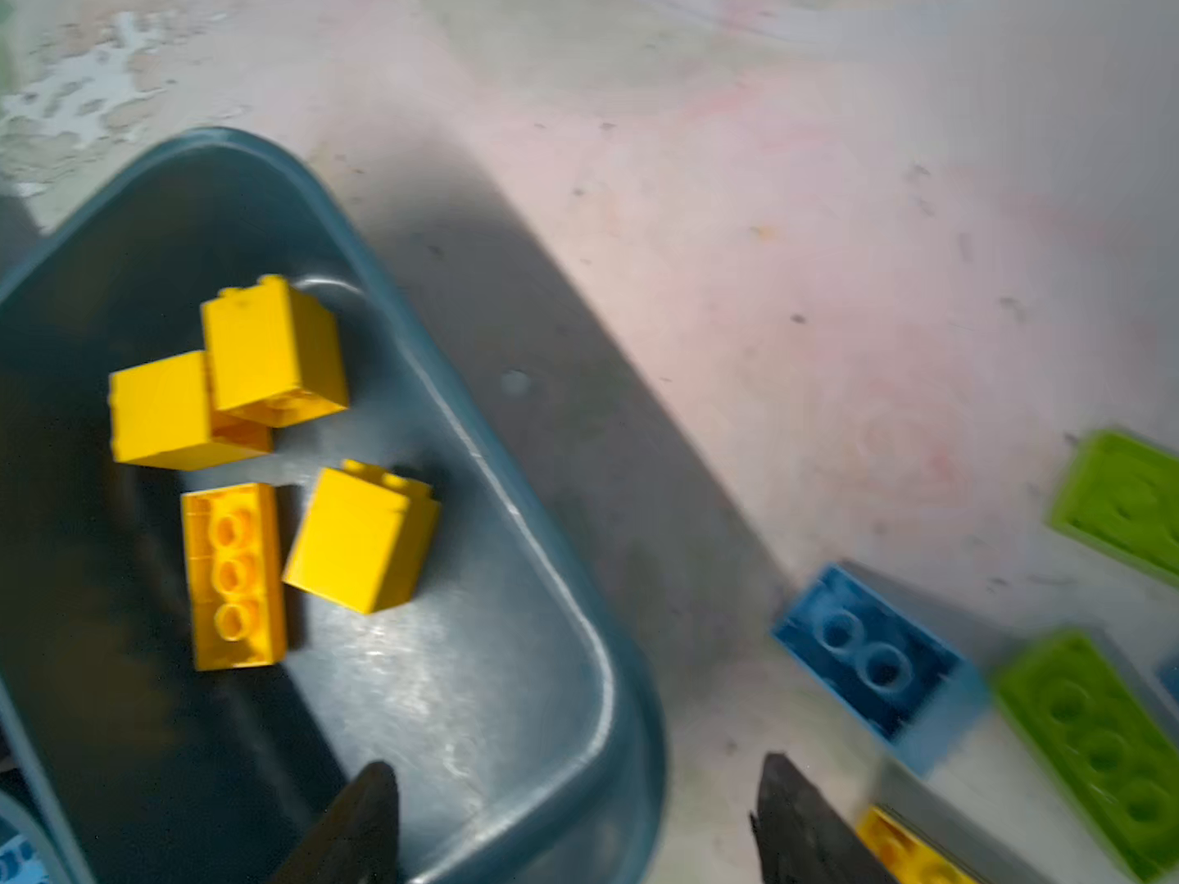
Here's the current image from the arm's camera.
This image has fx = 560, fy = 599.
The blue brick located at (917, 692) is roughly 3.1 cm across.
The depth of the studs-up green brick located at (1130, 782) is 16.6 cm.
